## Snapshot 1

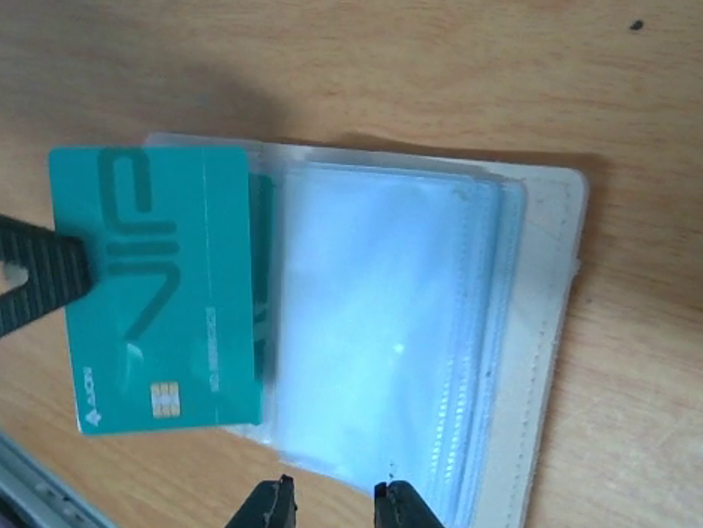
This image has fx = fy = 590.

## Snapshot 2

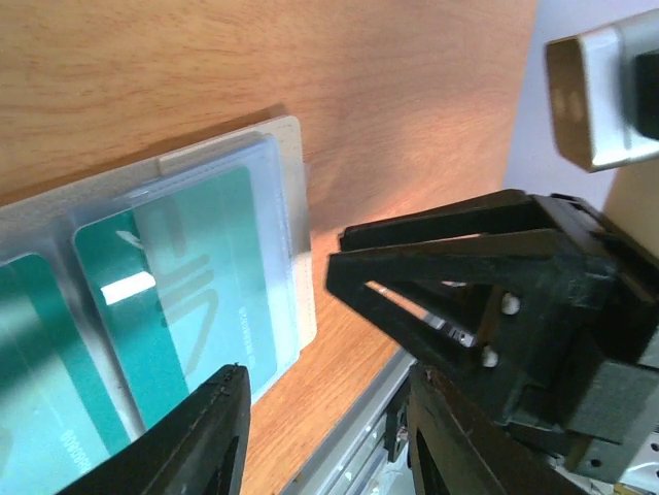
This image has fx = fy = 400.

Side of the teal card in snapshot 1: left.
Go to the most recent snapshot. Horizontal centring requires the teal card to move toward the right.
